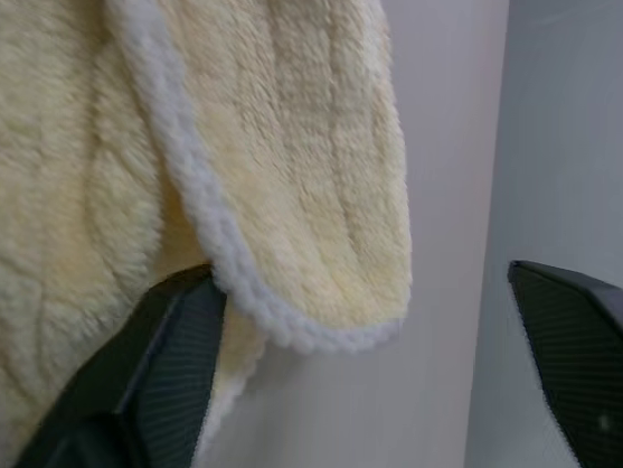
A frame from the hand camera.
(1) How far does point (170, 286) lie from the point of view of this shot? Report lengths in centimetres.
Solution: 7.3
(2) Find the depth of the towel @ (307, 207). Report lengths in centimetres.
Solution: 11.8
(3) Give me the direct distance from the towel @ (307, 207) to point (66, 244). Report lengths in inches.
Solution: 2.3
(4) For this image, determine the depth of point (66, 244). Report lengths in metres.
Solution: 0.080
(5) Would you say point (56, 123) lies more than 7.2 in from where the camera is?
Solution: No.
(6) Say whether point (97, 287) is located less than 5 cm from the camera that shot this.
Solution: No.
